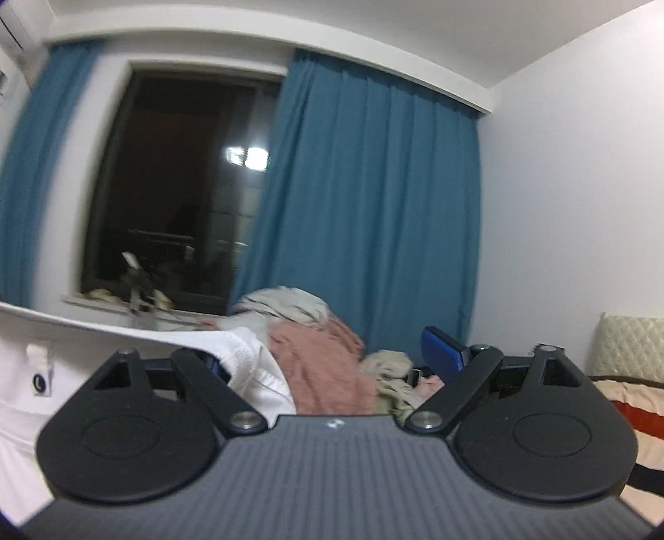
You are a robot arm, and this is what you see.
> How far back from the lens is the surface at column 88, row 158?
1.32 metres
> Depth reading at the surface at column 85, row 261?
1.36 metres
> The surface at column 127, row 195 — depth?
1.49 metres
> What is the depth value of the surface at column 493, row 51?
1.49 metres
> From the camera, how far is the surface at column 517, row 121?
1.59 metres
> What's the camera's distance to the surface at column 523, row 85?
1.52 metres
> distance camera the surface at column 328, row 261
1.63 metres
